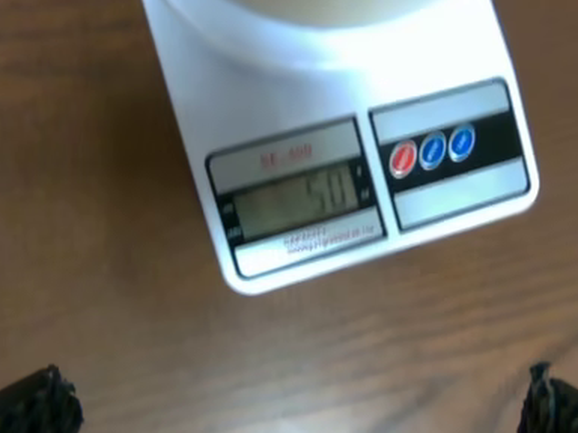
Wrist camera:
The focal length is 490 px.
Input: Given pixel [268, 6] and pixel [255, 36], return the one closer to the camera. Answer in a sentence.
Output: Comparing pixel [268, 6] and pixel [255, 36], the smaller distance from the camera belongs to pixel [268, 6].
Input: Estimate the true distance between the white rectangular digital scale seen at [465, 200] and pixel [255, 36]. Measure in centimeters. Answer in a sentence.
Output: The segment joining the white rectangular digital scale seen at [465, 200] and pixel [255, 36] has a length of 11.5 centimeters.
Input: What's the distance to the white rectangular digital scale seen at [465, 200] from the camera position? Measure in centimeters. Answer in a sentence.
Output: The white rectangular digital scale seen at [465, 200] is at a depth of 21.8 centimeters.
